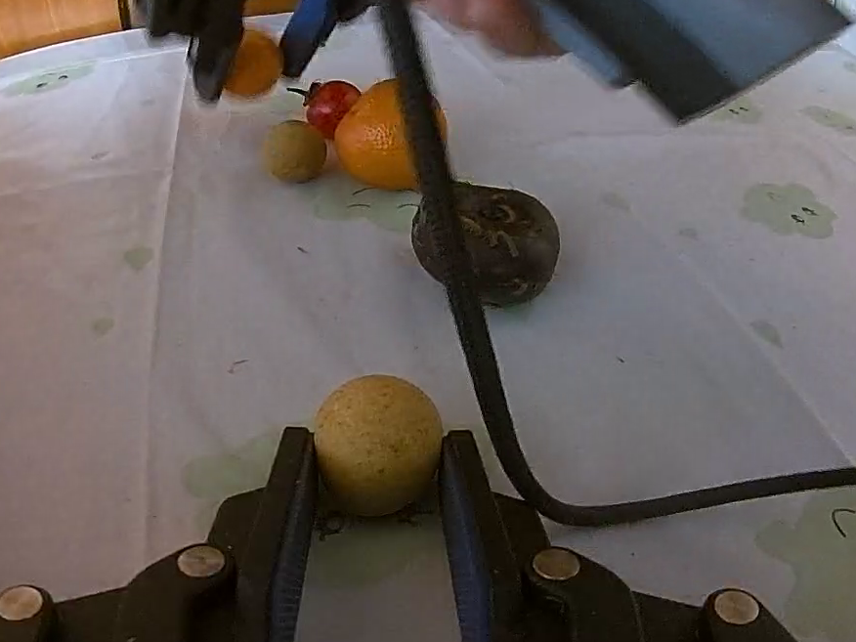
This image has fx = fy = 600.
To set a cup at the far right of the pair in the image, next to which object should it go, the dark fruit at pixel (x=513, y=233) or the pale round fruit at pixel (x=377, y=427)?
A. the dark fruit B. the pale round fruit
A

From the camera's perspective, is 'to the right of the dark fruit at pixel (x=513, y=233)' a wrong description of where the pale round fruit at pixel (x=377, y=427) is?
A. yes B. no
A

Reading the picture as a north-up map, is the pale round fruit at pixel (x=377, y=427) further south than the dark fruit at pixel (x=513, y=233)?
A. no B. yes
B

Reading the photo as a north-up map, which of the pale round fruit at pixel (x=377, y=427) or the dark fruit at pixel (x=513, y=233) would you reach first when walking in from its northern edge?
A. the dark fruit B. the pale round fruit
A

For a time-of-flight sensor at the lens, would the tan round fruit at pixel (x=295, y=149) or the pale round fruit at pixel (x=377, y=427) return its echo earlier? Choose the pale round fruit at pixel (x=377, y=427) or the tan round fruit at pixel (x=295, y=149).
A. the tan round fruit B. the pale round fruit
B

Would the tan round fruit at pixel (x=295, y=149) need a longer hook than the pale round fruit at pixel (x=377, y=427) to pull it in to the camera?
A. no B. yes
B

